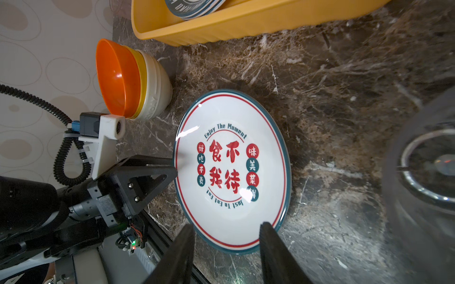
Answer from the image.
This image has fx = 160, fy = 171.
How far away along the pointing direction is the orange bowl seen at (119, 102) from the gripper fingertips? (in millimetres) A rough figure will do. Answer: 230mm
With respect to the TCP, which is closer, the white plate seen at (233, 180) or the yellow plastic bin seen at (244, 18)? Answer: the white plate
How far sideways must you move the gripper to be aligned with the orange bowl seen at (119, 102)? (in millimetres) A rough figure will do. Answer: left: 194mm
In the gripper's own coordinates, how far up or down is the orange bowl seen at (119, 102) from its approach axis? (in millimetres) A rough figure will do. Answer: up: 16mm
